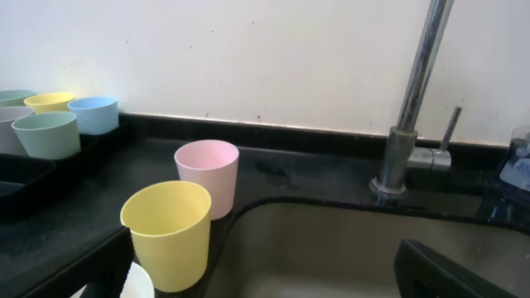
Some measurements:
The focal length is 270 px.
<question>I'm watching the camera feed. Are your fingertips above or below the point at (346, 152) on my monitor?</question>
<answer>below</answer>
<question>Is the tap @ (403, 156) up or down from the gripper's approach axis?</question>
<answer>down</answer>
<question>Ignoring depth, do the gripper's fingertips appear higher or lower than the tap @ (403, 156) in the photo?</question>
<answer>lower</answer>
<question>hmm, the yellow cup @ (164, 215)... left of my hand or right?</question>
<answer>left</answer>
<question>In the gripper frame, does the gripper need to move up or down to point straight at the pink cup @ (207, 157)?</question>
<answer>down</answer>
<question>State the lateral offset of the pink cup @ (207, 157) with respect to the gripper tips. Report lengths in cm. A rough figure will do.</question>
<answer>left by 8cm</answer>
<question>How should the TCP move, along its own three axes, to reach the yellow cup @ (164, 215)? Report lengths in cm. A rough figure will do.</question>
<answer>left by 10cm; down by 11cm; forward by 14cm</answer>
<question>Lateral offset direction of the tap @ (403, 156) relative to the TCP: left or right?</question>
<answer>right</answer>
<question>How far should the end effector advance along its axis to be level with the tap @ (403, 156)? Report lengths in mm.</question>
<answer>around 262mm</answer>
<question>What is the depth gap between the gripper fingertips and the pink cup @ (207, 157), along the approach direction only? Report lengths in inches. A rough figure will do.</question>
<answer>around 9in</answer>
